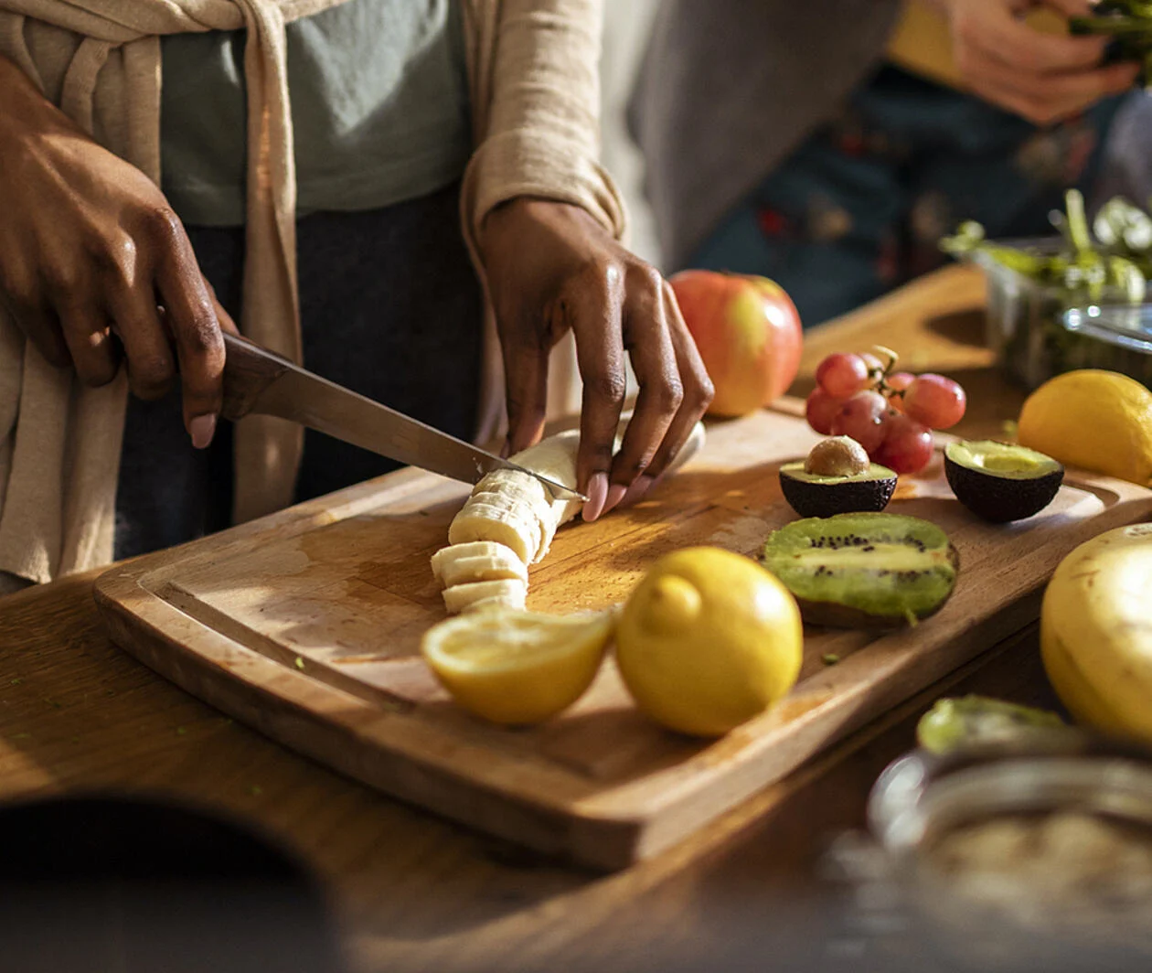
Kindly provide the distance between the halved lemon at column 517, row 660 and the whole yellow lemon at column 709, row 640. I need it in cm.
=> ~6cm
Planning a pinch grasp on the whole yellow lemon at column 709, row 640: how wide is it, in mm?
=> ~59mm
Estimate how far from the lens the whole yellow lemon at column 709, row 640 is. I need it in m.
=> ~0.55m
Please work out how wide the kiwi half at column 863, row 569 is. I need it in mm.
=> ~42mm
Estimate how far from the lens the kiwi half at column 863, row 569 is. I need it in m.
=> ~0.64m
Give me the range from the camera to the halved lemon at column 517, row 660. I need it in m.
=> ~0.57m
